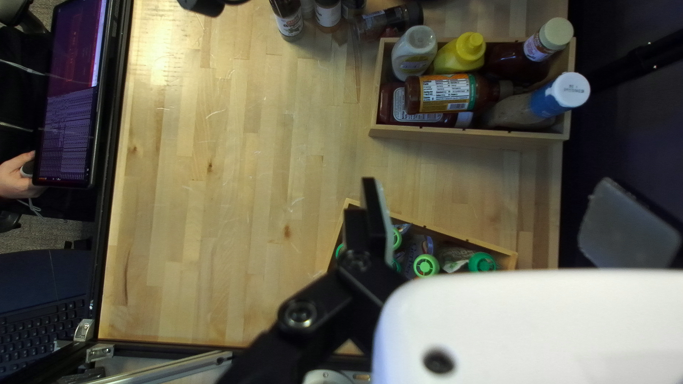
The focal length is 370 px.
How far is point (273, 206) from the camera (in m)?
0.638
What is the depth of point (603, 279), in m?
0.089
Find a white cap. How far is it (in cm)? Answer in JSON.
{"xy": [570, 88], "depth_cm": 42.7}
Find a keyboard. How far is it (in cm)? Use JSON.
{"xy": [34, 325], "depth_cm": 80.2}
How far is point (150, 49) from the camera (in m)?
0.655
